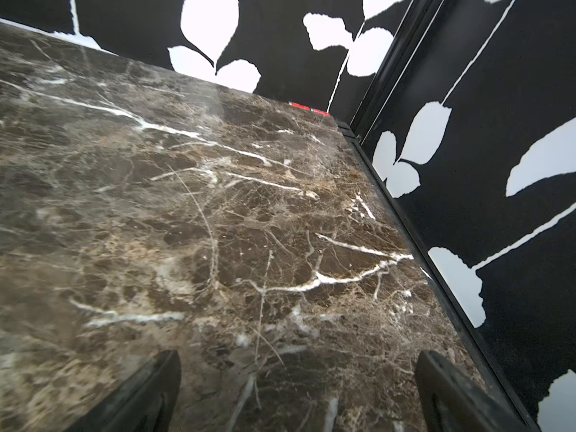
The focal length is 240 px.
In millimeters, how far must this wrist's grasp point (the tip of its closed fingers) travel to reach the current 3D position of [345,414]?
84

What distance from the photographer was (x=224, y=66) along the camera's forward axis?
1.275 feet

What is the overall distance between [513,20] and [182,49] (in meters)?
0.42

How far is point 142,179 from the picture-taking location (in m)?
0.21

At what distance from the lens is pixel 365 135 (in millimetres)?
484

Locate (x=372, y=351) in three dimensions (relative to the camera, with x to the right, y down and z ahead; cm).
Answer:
(6.3, 9.4, 17.6)

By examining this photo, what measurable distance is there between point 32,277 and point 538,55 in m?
0.46

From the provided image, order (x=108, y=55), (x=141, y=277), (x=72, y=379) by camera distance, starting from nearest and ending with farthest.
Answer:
(x=72, y=379) → (x=141, y=277) → (x=108, y=55)

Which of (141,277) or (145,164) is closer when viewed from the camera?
(141,277)

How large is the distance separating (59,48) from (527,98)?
53.7 centimetres

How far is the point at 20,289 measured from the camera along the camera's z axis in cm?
13.5

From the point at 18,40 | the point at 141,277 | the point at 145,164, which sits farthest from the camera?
the point at 18,40

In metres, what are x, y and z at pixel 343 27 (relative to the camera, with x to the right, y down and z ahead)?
(0.087, -0.273, 0.380)

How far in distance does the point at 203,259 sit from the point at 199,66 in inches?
12.83

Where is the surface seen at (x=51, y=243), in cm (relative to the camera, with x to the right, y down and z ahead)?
(-14.8, 1.6, 15.6)

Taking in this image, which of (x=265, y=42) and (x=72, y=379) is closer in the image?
(x=72, y=379)

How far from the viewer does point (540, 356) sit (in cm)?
22.7

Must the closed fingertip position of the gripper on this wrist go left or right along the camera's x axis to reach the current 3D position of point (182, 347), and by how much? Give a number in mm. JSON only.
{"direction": "left", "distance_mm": 64}

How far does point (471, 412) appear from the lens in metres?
0.06

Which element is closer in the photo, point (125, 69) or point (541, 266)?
point (541, 266)

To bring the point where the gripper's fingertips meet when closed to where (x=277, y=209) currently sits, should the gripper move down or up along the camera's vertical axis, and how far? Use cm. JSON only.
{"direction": "up", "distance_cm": 5.8}

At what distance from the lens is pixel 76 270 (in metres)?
0.15

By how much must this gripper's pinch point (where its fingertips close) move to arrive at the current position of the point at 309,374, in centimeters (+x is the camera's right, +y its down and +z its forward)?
(1.0, 4.1, 5.8)

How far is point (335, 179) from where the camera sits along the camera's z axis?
0.32 m

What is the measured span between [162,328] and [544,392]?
34.1cm

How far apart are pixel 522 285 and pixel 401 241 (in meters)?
0.12

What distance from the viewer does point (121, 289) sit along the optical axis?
0.495ft
